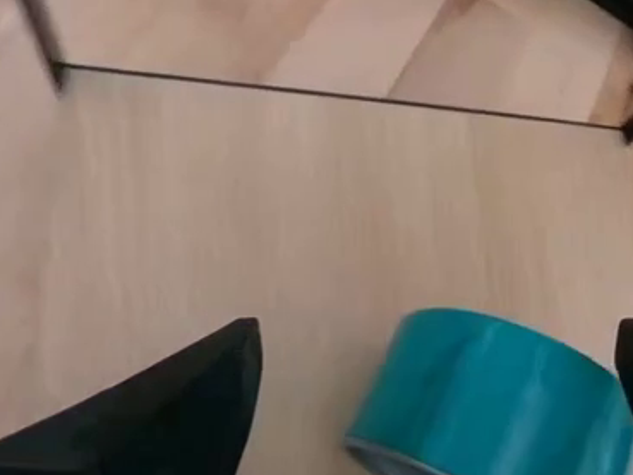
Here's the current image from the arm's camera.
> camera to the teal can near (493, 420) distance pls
roughly 107 millimeters
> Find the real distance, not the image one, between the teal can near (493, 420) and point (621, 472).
roughly 33 millimeters
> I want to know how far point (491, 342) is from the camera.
roughly 115 millimeters
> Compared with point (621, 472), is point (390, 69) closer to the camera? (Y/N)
N
